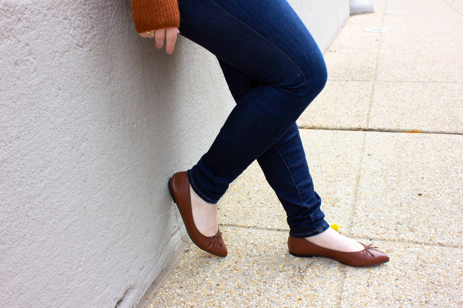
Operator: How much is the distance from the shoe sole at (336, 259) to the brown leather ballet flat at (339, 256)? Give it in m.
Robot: 0.02 metres.
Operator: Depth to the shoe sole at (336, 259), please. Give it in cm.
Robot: 117 centimetres.
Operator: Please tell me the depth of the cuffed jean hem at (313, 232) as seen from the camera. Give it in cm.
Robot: 115 centimetres.
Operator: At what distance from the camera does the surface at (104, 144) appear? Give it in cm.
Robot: 94 centimetres.
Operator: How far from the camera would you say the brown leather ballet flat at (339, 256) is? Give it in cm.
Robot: 116 centimetres.
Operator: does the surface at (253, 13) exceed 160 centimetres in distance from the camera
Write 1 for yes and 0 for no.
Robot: 0
